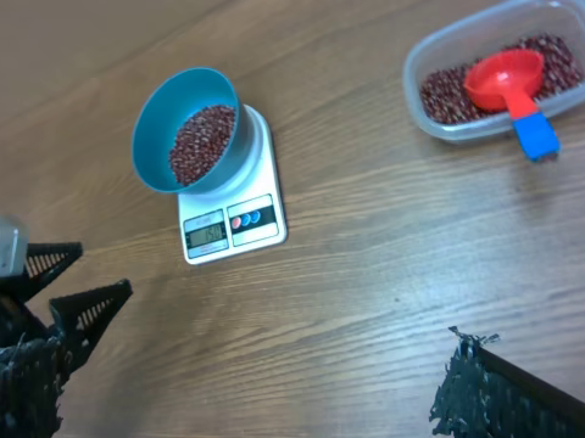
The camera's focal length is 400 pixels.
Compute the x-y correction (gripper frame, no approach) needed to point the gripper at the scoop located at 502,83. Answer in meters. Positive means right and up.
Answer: 0.237, 0.031
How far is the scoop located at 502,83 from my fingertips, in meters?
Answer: 0.413
